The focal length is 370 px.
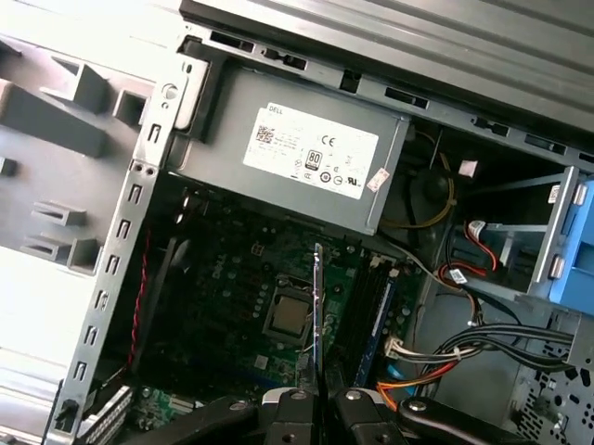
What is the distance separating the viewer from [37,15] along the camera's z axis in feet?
1.260

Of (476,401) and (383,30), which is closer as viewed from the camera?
(383,30)

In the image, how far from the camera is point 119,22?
0.385 meters

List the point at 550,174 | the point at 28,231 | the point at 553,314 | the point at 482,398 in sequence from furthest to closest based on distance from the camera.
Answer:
1. the point at 482,398
2. the point at 28,231
3. the point at 553,314
4. the point at 550,174

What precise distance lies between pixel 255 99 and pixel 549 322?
346 millimetres

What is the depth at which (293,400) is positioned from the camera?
0.345 feet

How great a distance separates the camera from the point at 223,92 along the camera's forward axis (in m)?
0.231

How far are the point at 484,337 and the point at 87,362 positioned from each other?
30.4 centimetres

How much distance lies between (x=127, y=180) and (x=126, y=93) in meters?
0.171

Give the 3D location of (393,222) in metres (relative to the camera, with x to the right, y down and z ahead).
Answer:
(0.099, -0.006, 0.375)

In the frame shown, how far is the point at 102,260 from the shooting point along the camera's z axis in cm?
21.6

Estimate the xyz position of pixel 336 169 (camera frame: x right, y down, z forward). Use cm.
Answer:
(2.6, -3.7, 23.3)

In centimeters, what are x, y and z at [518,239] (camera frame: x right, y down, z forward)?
(19.1, 1.0, 31.3)

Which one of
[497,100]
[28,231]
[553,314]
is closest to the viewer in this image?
[497,100]

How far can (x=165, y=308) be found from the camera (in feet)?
0.871

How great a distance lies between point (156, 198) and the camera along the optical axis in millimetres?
231

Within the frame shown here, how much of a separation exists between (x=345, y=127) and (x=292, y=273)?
183 millimetres

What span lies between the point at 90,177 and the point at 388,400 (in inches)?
14.55

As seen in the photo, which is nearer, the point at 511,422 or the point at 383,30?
the point at 383,30

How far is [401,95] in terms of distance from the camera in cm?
22.6

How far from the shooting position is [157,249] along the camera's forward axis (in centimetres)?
23.2

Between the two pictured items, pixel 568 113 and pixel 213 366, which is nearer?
pixel 568 113

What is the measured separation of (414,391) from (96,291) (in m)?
0.281
